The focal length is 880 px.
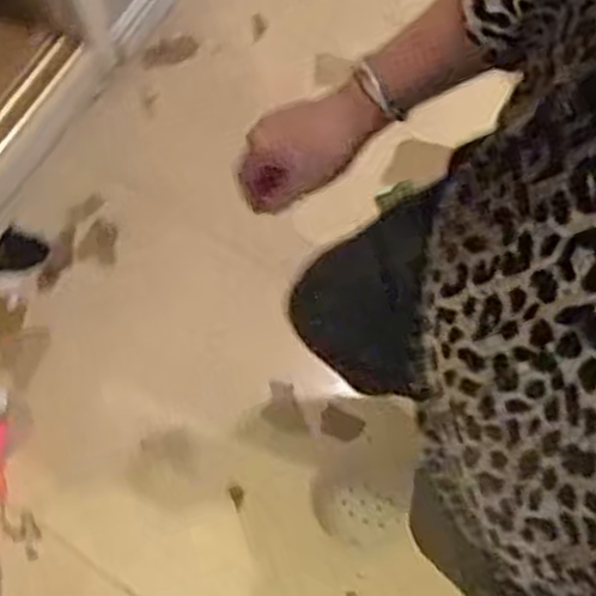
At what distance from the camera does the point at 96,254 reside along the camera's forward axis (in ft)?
4.891

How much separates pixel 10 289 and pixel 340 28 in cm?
77.1

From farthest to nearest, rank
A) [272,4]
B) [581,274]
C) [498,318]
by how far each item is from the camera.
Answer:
[272,4], [498,318], [581,274]

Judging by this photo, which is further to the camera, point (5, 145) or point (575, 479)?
point (5, 145)

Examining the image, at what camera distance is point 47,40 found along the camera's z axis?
145.3 centimetres

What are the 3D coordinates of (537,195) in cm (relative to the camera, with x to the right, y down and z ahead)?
(8.4, -3.7, 31.5)

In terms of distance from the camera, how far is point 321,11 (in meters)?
1.620

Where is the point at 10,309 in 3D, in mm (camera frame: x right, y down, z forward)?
(-475, 19, 1417)

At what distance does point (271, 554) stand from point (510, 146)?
1119 millimetres

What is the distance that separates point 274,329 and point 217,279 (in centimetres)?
13.6

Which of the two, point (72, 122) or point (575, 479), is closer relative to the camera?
point (575, 479)

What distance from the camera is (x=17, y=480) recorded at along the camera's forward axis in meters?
1.331

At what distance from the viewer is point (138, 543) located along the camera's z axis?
135.4 cm

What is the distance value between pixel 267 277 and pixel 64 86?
0.484 meters

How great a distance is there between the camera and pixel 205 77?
156.8cm

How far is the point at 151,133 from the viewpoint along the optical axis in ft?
5.043

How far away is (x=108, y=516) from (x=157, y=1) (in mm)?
907

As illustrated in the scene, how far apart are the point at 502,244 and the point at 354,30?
1.365 metres

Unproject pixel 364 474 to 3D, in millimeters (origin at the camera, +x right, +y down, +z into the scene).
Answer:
(97, 262, 1349)

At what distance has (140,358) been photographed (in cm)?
144.4

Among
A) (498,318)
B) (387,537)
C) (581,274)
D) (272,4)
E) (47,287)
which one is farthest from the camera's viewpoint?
(272,4)

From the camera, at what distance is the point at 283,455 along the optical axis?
54.44 inches

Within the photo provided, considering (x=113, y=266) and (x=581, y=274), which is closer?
(x=581, y=274)
